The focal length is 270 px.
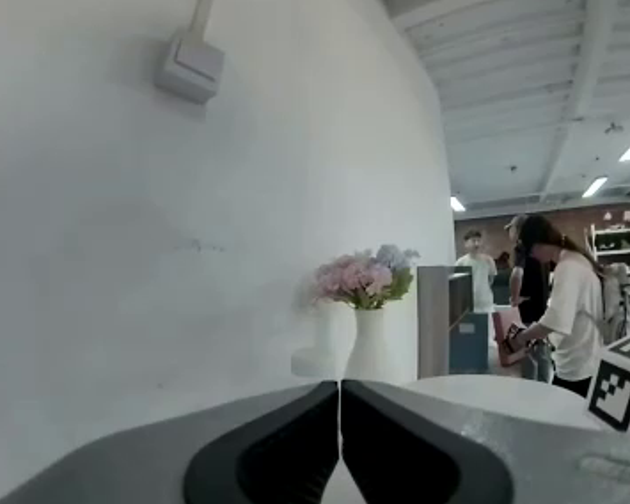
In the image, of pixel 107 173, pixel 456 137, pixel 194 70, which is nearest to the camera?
pixel 107 173

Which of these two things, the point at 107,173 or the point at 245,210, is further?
the point at 245,210

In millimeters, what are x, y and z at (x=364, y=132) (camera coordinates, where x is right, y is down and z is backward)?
(157, -392, -820)

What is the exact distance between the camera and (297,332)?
20.83 inches

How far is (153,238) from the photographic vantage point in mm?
331

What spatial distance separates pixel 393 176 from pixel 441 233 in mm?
754

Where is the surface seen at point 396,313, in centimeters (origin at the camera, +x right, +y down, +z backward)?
(29.0, 22.2, -92.3)

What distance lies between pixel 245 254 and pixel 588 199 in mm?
7192

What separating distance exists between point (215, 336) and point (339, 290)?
215 millimetres

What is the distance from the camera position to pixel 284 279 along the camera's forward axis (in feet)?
1.687

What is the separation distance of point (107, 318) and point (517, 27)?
2457mm

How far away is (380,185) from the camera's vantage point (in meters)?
0.882

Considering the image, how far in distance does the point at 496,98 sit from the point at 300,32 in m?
2.435

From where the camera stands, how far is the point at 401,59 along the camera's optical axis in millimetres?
1259

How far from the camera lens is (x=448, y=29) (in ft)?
4.512

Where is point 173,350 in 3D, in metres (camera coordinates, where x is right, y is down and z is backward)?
(-0.195, 0.134, -0.339)

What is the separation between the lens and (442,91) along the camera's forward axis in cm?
203.9

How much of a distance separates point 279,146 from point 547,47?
2339mm

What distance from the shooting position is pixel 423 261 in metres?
1.222

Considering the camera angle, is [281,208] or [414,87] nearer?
[281,208]

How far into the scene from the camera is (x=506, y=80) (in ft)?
5.717

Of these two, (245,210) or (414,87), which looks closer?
(245,210)

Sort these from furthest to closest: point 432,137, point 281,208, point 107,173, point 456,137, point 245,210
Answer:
1. point 456,137
2. point 432,137
3. point 281,208
4. point 245,210
5. point 107,173
